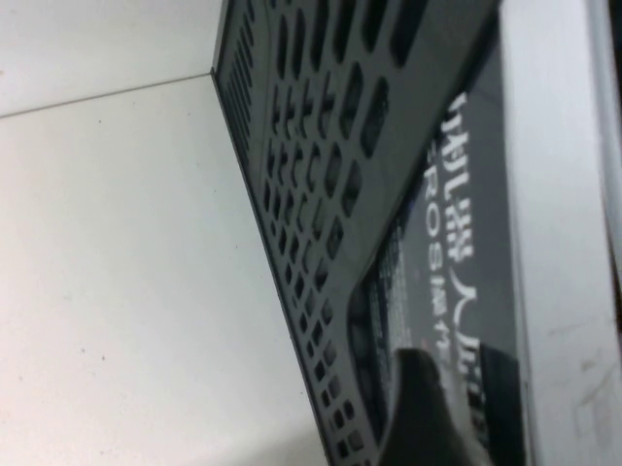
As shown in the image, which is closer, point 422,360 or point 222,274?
point 422,360

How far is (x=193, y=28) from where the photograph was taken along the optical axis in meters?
0.317

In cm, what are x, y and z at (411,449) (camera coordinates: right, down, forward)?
(1.3, 2.6, 7.5)

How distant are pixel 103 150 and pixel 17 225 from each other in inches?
2.50

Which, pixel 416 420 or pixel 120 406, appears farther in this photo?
pixel 120 406

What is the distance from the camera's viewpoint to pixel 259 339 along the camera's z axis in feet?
1.150

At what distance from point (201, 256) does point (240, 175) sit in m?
0.057

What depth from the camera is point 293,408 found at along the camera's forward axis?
0.348m

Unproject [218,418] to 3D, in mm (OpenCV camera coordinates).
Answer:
(-51, 102, 337)

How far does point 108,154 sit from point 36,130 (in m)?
0.041

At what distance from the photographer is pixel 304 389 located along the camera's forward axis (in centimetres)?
35.1

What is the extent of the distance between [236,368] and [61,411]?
9.6 centimetres

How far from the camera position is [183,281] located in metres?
0.346

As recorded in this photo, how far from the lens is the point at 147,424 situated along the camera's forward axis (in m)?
0.328

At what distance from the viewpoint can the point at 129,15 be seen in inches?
11.29

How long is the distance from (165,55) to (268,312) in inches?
6.38

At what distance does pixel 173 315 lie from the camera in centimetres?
34.1

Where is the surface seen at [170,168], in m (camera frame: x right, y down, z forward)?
(-0.083, -0.044, 0.355)

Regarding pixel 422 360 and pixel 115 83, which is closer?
pixel 422 360

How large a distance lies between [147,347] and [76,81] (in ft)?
0.515

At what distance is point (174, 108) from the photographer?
36.1cm
